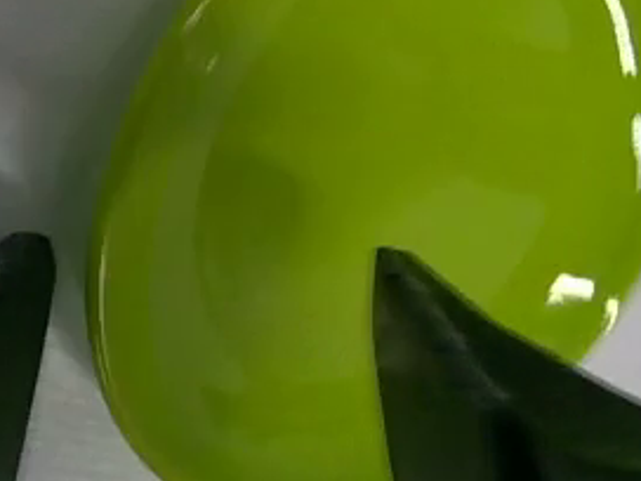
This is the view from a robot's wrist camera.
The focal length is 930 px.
From the viewpoint of this photo, pixel column 128, row 192 is 0.145 metres away.
From the viewpoint of this photo, the lime green plate at column 411, row 137 is 0.182 metres away.
From the viewpoint of this photo, pixel column 239, row 402 is 0.187 metres away.
From the viewpoint of this photo, pixel column 78, row 123 is 0.145 metres away.
From the viewpoint of this photo, pixel column 493, row 78 is 0.187 metres away.
From the viewpoint of this photo, pixel column 538, row 22 is 0.186 metres away.
